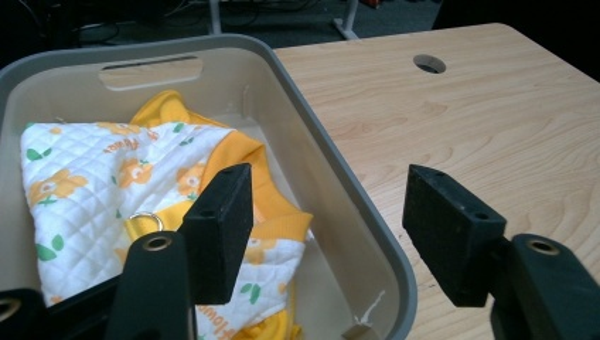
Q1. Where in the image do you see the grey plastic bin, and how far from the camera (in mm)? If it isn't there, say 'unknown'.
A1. (333, 170), 201 mm

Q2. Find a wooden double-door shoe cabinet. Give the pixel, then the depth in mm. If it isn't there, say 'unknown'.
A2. unknown

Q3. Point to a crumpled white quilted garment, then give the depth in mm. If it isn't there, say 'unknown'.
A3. (99, 176), 187 mm

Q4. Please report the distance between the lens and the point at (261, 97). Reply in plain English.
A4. The point at (261, 97) sits about 293 mm away.

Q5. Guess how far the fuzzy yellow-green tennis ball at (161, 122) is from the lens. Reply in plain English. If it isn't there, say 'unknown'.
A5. unknown

